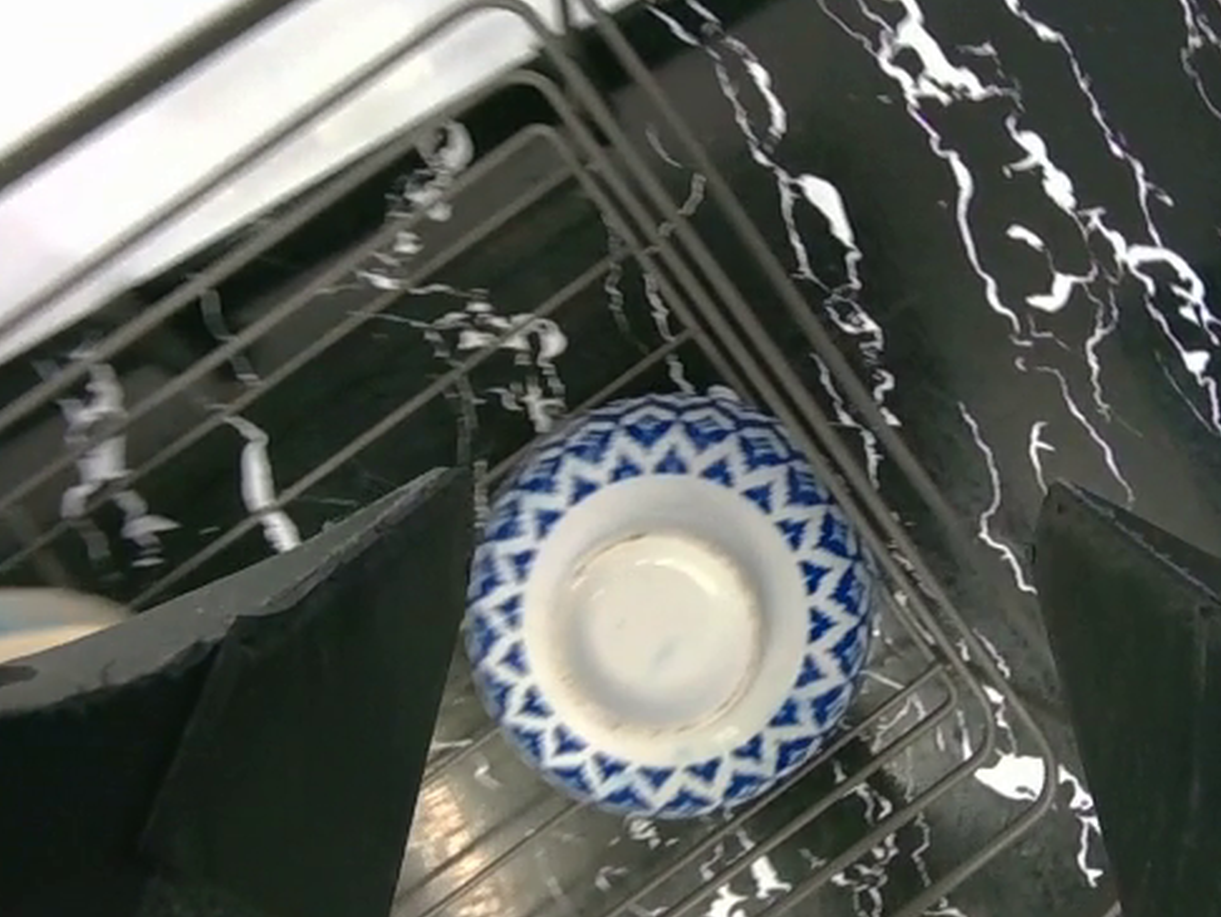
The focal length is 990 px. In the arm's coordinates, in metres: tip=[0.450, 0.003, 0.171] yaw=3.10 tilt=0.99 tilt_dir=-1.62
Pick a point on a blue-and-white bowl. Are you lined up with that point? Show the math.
Blue-and-white bowl: pixel (672, 596)
Where the gripper would land if lowered straight down: (747, 499)
Offset right in the image: about -0.017 m
Offset up in the image: about -0.022 m
Image right, in the arm's axes = (cos(yaw), sin(yaw)) = (cos(3.10), sin(3.10)) = (-0.999, 0.042)
Image up, in the arm's axes = (-sin(yaw), cos(yaw)) = (-0.042, -0.999)
Move = offset right * image right + offset up * image up = -0.017 * (-0.999, 0.042) + (-0.022) * (-0.042, -0.999) = (0.018, 0.021) m
Goal = tip + move = (0.450, 0.003) + (0.018, 0.021) = (0.468, 0.024) m
Length of the move = sqrt(0.018^2 + 0.021^2) = 0.028 m
Lined up (within 0.02 m)? 0.028 >= 0.02, so no
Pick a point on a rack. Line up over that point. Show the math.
Rack: pixel (521, 878)
Where the gripper would land if lowered straight down: (747, 499)
Offset right in the image: about -0.069 m
Offset up in the image: about -0.114 m
Image right, in the arm's axes = (cos(yaw), sin(yaw)) = (cos(3.10), sin(3.10)) = (-0.999, 0.042)
Image up, in the arm's axes = (-sin(yaw), cos(yaw)) = (-0.042, -0.999)
Move = offset right * image right + offset up * image up = -0.069 * (-0.999, 0.042) + (-0.114) * (-0.042, -0.999) = (0.074, 0.111) m
Goal = tip + move = (0.450, 0.003) + (0.074, 0.111) = (0.524, 0.114) m
Length of the move = sqrt(0.074^2 + 0.111^2) = 0.133 m
Lined up to begin with (within 0.02 m)? 0.133 >= 0.02, so no
